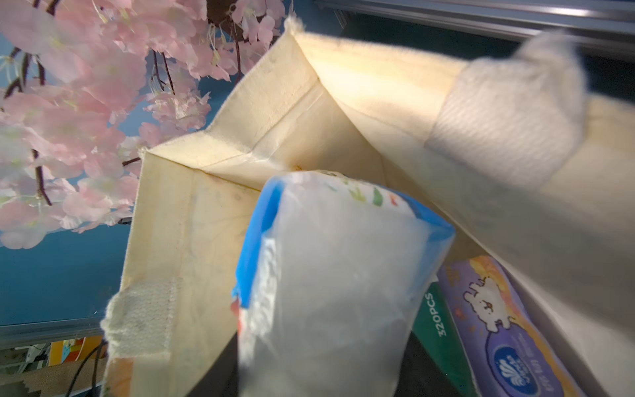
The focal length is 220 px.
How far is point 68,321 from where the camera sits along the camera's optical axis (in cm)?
57.0

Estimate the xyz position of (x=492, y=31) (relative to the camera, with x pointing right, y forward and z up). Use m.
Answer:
(0.249, 0.312, 0.211)

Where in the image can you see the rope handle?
(508, 113)

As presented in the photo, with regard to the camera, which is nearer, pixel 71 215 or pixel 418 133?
pixel 418 133

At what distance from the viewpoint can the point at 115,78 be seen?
17.7cm

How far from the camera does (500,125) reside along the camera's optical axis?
6.5 cm

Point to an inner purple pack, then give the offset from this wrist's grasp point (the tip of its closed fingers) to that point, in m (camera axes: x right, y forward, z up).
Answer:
(508, 326), offset (0.111, 0.039, -0.025)

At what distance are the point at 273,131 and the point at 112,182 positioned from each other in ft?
0.54

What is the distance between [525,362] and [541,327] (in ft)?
0.09

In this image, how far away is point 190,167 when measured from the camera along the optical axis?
165 mm

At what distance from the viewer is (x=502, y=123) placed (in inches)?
2.52

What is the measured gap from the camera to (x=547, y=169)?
0.203 feet

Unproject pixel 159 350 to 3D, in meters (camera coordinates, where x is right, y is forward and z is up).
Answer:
(-0.094, 0.133, -0.088)

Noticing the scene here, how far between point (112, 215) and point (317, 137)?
0.653ft

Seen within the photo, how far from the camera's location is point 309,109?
0.372 ft

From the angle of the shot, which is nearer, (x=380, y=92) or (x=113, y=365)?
(x=380, y=92)

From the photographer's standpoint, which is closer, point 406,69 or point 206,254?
point 406,69

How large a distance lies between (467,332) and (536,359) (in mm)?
32

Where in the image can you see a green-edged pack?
[437, 326]

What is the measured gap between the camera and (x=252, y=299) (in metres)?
0.07
